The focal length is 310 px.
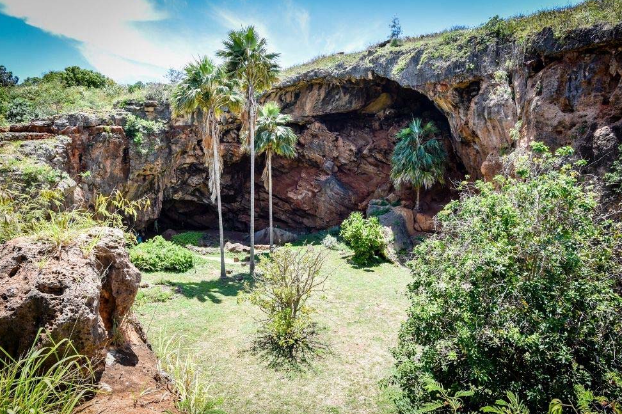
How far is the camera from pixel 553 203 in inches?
223

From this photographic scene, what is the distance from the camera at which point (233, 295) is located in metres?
13.0

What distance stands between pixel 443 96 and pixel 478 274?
613 inches

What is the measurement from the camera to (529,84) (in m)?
13.5

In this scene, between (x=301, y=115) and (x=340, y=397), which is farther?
(x=301, y=115)

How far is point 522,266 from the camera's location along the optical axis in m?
5.61

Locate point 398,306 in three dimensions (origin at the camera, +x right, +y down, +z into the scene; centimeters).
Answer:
(324, 369, 1168)

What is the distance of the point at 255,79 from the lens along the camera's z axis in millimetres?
16270

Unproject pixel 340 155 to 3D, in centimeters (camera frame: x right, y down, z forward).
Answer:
(252, -434, 2653)

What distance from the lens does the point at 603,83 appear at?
37.7 ft

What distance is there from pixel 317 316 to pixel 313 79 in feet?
62.4

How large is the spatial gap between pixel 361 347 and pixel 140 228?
21.7 meters

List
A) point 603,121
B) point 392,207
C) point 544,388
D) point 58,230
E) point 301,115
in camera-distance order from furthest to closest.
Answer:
point 301,115
point 392,207
point 603,121
point 544,388
point 58,230

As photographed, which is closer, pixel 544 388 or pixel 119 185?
pixel 544 388

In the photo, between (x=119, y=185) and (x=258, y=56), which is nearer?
(x=258, y=56)

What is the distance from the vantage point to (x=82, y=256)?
4.04m

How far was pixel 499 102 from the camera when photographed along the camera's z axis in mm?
15074

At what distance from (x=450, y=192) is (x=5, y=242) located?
22.5 metres

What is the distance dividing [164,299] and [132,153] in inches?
586

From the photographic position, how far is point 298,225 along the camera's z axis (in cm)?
2873

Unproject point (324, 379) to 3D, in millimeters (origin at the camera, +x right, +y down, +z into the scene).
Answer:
(313, 4082, 7489)

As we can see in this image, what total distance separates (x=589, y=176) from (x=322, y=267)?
11558mm

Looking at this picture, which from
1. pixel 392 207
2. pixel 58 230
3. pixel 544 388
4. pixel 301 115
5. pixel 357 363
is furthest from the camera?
pixel 301 115
